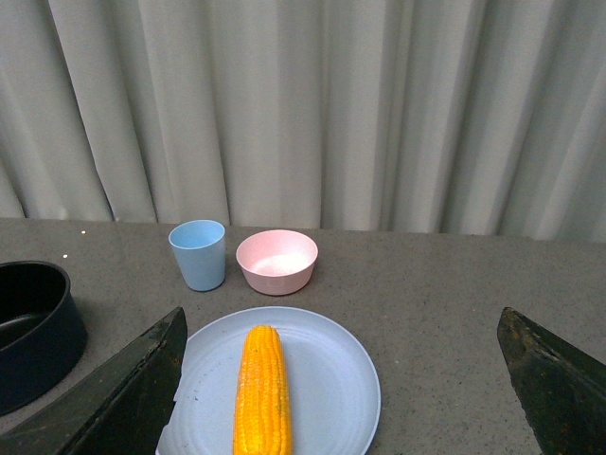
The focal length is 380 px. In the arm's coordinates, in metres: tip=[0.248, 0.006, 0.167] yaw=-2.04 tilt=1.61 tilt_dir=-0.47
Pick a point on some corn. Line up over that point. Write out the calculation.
Corn: at (262, 398)
Going straight down, the gripper lands: below the image
Error right in the image ~ -0.051 m
Error up in the image ~ 0.152 m
Image right, in the arm's axes = (cos(yaw), sin(yaw)) = (cos(-2.04), sin(-2.04)) = (-0.452, -0.892)
Image up, in the arm's axes = (-sin(yaw), cos(yaw)) = (0.892, -0.452)
Move = error right * image right + error up * image up = -0.051 * (-0.452, -0.892) + 0.152 * (0.892, -0.452) = (0.159, -0.023) m
Target = tip + move = (0.248, 0.006) + (0.159, -0.023) = (0.407, -0.017) m
Distance to move = sqrt(0.159**2 + (-0.023)**2) = 0.161 m
Lined up already (within 0.02 m)? 0.161 >= 0.02, so no
